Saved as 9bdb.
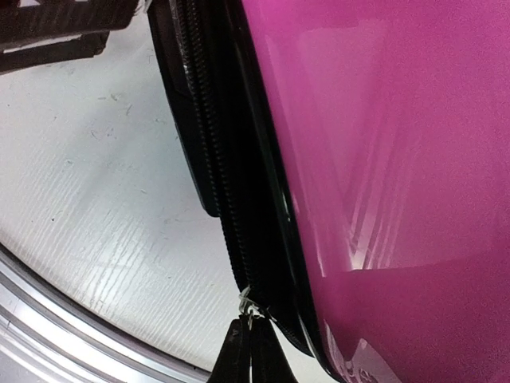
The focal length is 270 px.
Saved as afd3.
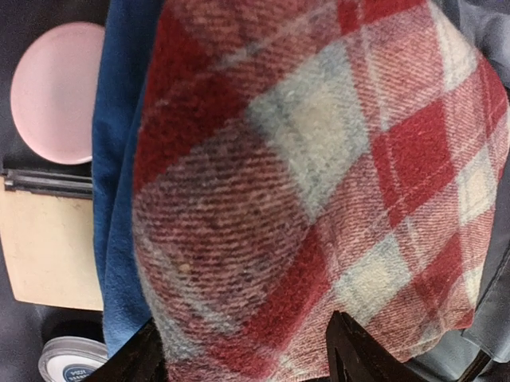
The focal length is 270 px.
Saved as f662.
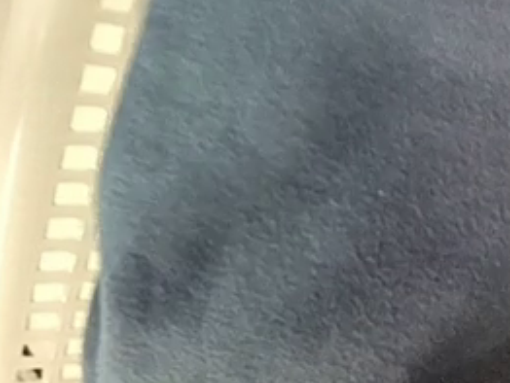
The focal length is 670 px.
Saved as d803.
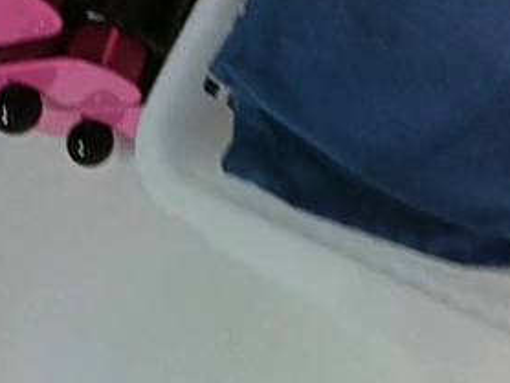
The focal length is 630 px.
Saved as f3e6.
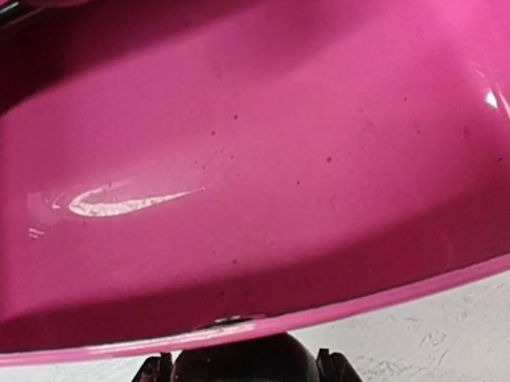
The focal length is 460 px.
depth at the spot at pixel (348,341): 16.9 centimeters
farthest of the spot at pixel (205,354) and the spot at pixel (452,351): the spot at pixel (452,351)
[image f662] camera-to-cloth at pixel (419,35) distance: 10.0 centimeters
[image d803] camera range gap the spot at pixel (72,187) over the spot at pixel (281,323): 13.0 centimeters
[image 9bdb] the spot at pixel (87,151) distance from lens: 17.4 centimeters
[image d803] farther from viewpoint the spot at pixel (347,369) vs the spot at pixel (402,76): the spot at pixel (347,369)
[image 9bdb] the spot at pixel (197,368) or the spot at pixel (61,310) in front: the spot at pixel (61,310)
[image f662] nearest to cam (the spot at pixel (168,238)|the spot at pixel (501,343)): the spot at pixel (501,343)
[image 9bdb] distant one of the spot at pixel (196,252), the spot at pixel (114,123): the spot at pixel (196,252)
